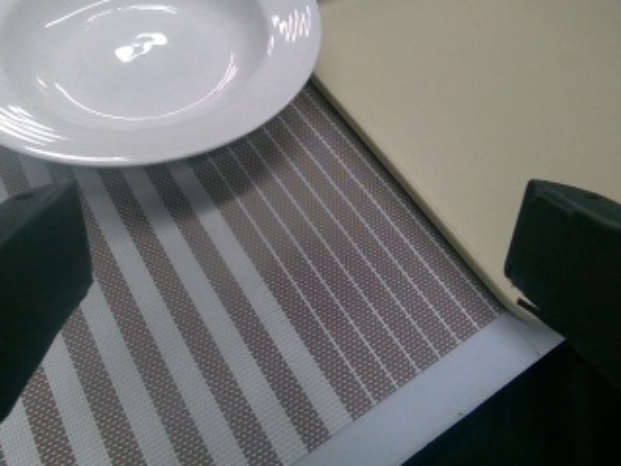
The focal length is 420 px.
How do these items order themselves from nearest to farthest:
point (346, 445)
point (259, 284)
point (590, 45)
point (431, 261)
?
point (346, 445), point (259, 284), point (431, 261), point (590, 45)

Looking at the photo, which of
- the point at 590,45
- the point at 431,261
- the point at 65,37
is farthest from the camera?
the point at 590,45

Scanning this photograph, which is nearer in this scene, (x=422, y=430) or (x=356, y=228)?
(x=422, y=430)

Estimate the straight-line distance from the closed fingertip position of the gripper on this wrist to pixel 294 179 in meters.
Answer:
0.127

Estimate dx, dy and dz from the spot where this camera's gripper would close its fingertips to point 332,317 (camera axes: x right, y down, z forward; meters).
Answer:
(0.015, 0.044, 0.091)

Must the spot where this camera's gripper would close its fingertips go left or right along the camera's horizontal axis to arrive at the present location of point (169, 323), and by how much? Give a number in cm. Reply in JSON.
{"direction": "left", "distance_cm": 5.8}

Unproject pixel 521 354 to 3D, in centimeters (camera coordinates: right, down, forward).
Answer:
(9.7, 5.7, 20.5)

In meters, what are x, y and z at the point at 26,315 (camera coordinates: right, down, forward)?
(-0.046, 0.013, 0.064)

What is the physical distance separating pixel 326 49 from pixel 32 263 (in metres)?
0.257

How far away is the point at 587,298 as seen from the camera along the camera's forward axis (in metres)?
0.077

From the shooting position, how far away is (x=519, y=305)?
0.208 m

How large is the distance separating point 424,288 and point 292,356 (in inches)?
2.92

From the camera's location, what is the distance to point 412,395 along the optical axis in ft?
0.617

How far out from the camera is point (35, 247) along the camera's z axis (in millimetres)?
66

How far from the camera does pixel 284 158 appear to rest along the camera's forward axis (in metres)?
0.239

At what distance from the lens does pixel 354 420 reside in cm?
17.9

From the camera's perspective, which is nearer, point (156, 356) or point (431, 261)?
point (156, 356)

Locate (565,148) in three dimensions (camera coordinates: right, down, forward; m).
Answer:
(0.153, -0.051, 0.268)

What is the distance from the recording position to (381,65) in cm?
28.1

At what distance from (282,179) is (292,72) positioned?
0.190 ft

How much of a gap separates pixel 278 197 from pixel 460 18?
20.5cm

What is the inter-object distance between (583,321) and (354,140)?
0.621 ft

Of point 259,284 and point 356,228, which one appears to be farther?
point 356,228

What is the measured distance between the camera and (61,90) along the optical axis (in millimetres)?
232

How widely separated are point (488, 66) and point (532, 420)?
0.721 ft

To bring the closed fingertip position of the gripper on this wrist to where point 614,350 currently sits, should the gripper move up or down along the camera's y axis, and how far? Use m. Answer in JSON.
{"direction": "down", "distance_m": 0.024}

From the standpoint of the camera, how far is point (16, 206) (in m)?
0.069
